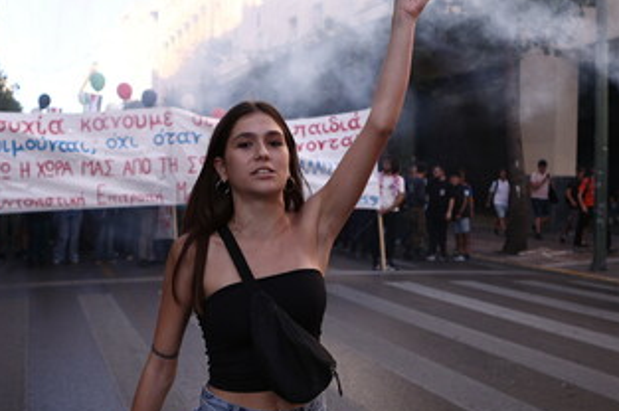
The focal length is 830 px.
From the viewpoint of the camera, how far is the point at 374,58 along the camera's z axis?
19352 mm

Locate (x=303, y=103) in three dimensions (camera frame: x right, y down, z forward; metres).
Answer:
(-0.19, -3.00, 24.48)

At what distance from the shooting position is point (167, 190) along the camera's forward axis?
39.3 ft

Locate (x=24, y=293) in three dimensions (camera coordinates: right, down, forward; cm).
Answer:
(-321, 99, 921)

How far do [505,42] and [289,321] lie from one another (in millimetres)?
12466

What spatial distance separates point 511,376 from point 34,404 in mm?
3027

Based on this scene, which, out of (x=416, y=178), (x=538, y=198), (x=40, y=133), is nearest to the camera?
(x=40, y=133)

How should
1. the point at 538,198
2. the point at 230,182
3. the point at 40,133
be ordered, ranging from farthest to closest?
1. the point at 538,198
2. the point at 40,133
3. the point at 230,182

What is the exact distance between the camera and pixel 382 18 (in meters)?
18.6

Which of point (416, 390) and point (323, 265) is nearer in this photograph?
point (323, 265)

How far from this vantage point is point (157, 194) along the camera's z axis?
1194 centimetres

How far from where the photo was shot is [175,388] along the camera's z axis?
5.17 meters

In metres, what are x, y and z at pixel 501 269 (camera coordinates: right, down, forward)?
(2.79, 0.93, 12.40)

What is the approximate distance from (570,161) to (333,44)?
22.3 feet

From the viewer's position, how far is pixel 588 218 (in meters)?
15.8

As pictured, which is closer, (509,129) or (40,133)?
(40,133)

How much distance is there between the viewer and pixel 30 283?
10.0 metres

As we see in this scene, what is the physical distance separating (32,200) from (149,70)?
6473 cm

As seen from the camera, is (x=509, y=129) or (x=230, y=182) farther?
(x=509, y=129)

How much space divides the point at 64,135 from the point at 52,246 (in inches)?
82.0

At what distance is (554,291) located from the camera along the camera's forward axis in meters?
9.92

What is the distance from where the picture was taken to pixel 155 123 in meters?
12.0

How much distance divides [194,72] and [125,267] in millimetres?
32162
